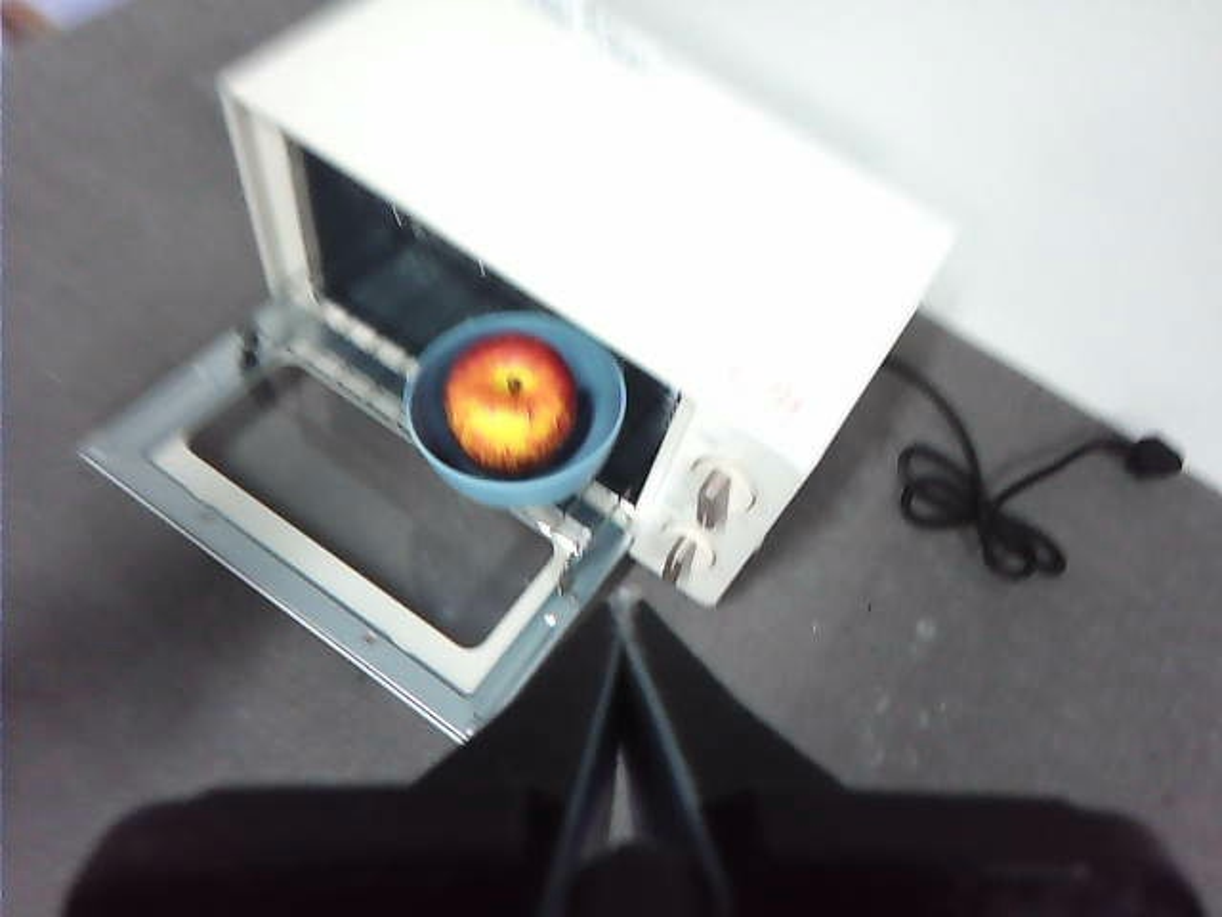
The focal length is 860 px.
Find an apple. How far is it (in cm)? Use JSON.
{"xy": [510, 390], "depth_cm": 45.9}
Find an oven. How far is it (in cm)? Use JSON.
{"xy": [451, 163], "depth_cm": 45.1}
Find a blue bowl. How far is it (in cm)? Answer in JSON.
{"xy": [596, 371], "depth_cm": 48.8}
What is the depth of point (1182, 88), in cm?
52.3
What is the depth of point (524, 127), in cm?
47.5
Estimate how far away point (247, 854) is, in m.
0.052
